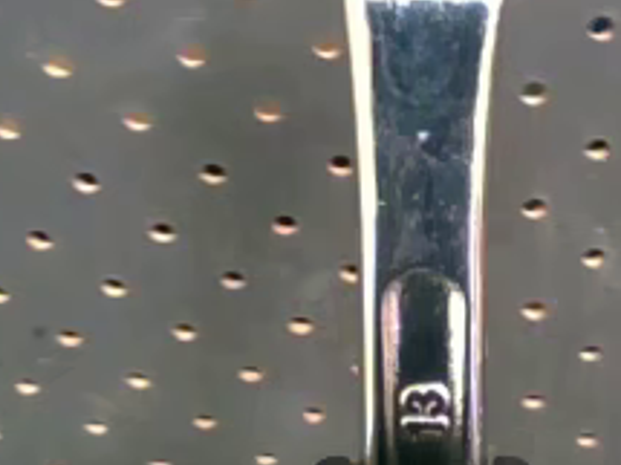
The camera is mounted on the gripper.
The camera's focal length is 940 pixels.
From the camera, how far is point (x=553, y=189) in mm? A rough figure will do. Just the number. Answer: 189
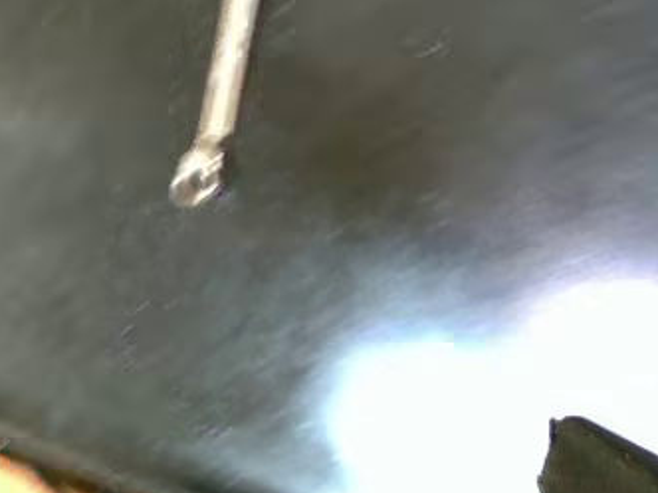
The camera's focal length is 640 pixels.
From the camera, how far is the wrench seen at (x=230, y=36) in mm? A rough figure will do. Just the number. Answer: 312
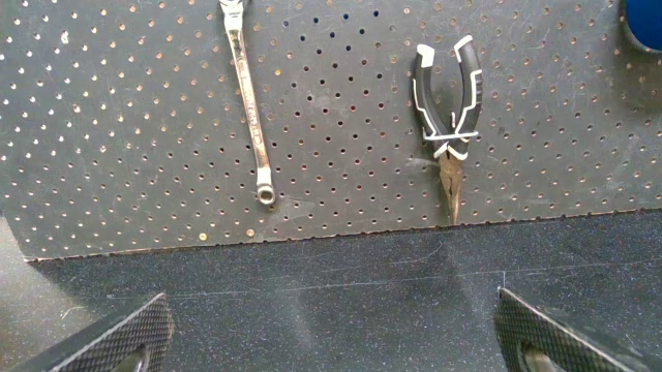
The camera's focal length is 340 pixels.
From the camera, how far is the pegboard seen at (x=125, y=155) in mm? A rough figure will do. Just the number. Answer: 330
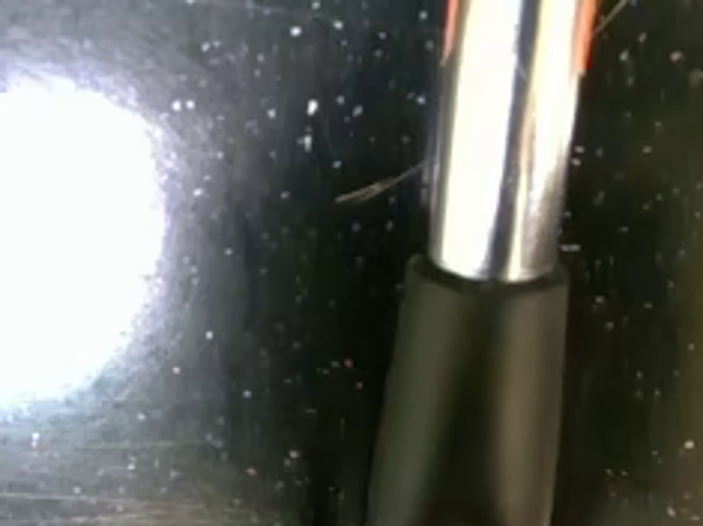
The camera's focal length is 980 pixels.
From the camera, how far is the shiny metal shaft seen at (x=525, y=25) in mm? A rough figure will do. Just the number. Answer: 70
